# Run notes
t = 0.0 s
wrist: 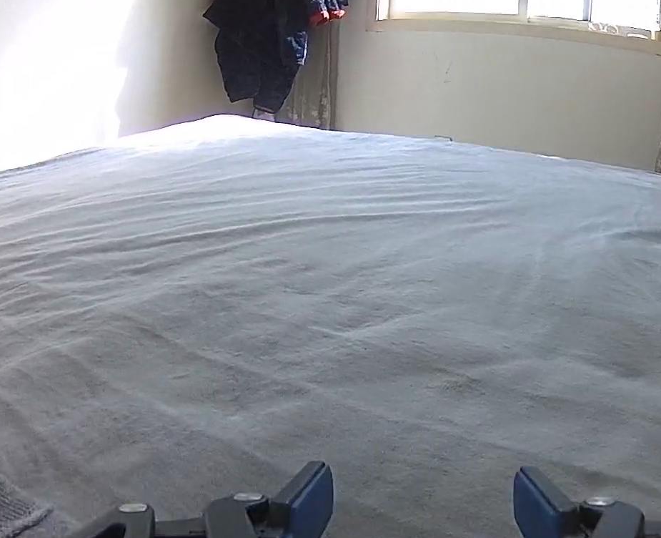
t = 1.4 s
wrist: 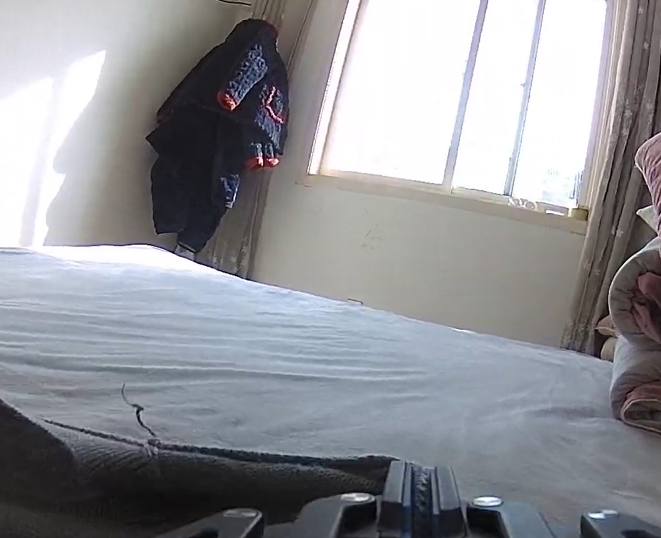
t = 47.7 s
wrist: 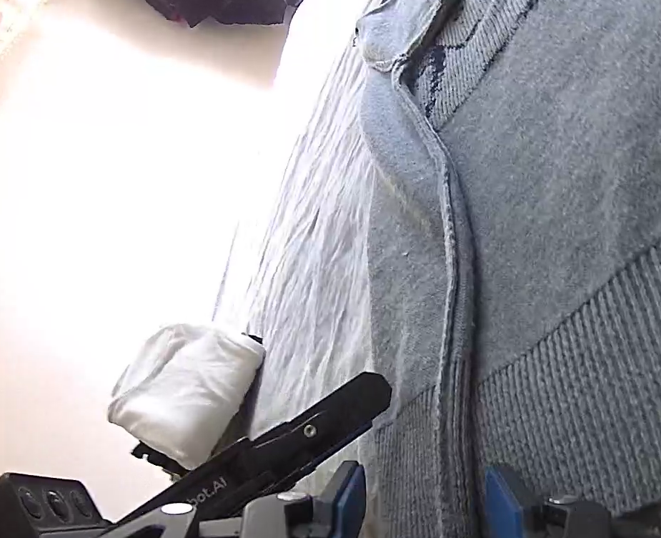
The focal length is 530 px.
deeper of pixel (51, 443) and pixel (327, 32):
Pixel (51, 443).
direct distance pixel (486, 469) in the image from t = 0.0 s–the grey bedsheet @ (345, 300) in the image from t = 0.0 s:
20.0 centimeters.
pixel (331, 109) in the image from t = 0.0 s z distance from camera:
264.1 centimeters.
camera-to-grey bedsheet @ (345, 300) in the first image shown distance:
39.3 centimeters.
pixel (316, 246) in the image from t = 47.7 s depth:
52.0 centimeters.
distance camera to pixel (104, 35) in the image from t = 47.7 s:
233.7 centimeters.
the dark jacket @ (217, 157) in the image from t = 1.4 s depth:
236.7 centimeters.
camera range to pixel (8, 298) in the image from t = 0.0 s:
41.8 centimeters.
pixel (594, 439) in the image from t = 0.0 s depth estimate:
22.3 centimeters.
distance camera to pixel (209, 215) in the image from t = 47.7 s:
216.4 centimeters.
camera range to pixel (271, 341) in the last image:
62.2 centimeters.
